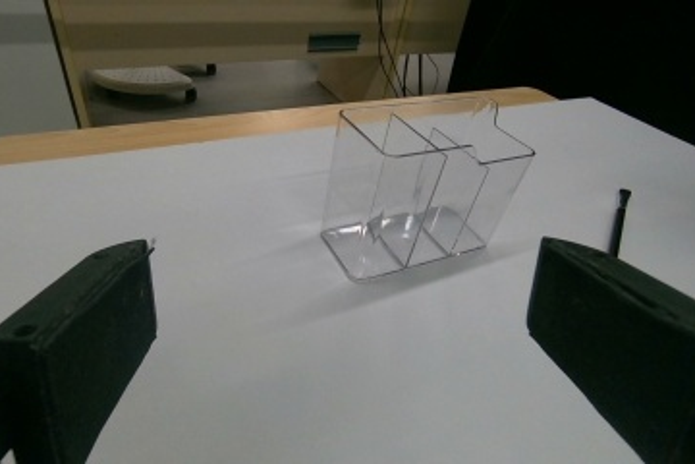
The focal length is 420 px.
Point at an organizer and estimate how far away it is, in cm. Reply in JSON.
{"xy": [429, 167], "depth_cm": 24.3}
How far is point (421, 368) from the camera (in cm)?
24.4
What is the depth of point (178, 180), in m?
0.365
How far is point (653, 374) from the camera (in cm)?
6.5
